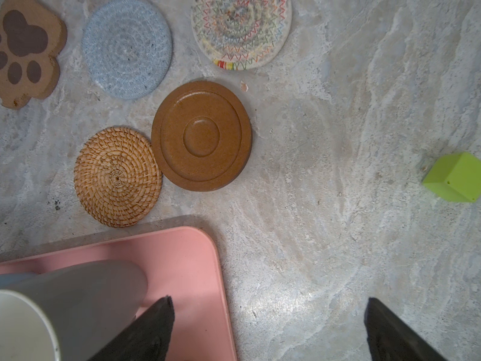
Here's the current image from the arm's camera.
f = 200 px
**Question:** In image terms, which way, left or right, should the gripper shift to go from the green cube located at 458,177 over to the grey-brown cup located at 64,300?
**Answer:** left

**Question:** Putting the green cube located at 458,177 and the grey-brown cup located at 64,300 in a lunchbox without changing their sideways order in the image, on which side does the grey-brown cup located at 64,300 end up: right or left?
**Answer:** left

